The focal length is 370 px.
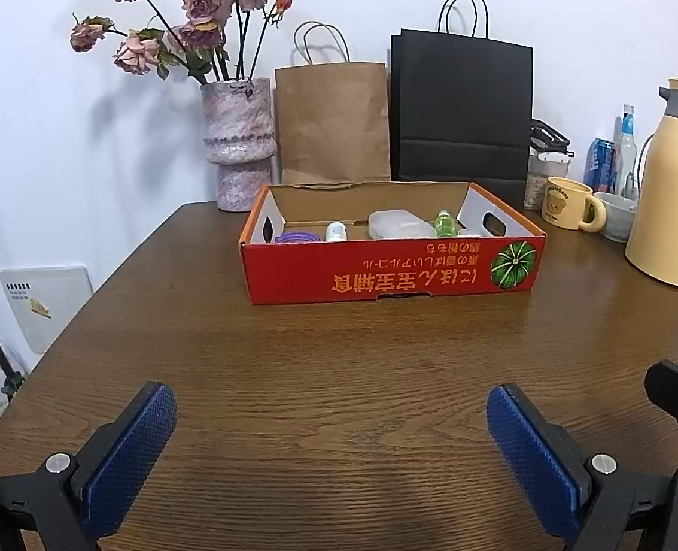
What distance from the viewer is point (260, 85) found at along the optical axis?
55.2 cm

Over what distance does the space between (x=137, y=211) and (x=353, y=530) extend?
795 mm

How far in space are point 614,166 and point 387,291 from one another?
2.359ft

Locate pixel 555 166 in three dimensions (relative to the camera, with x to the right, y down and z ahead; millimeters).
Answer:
(427, -214, 613)

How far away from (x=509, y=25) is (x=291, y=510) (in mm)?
849

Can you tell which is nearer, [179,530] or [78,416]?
[179,530]

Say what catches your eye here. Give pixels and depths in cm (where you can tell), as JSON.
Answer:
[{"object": "wooden table", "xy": [333, 376], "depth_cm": 28.5}, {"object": "red cardboard box", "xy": [393, 274], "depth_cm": 36.7}, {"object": "green bottle", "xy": [444, 223], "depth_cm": 50.3}, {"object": "clear plastic case", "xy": [396, 223]}, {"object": "small white bottle", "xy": [336, 231], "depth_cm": 47.9}, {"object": "black bag", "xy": [462, 112], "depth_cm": 57.0}]

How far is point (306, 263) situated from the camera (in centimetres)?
35.3

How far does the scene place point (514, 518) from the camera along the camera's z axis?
166 mm

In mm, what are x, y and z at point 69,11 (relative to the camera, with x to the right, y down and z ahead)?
(-607, -604, 498)

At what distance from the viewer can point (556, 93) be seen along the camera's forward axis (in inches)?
25.14

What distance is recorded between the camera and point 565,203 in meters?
0.564

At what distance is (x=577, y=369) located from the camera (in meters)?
0.273

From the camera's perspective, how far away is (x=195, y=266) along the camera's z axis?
460 millimetres

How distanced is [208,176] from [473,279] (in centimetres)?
57.6

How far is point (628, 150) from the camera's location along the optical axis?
2.084 ft

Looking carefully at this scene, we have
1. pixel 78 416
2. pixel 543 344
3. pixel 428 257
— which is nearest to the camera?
pixel 78 416

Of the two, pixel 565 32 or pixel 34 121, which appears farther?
pixel 34 121
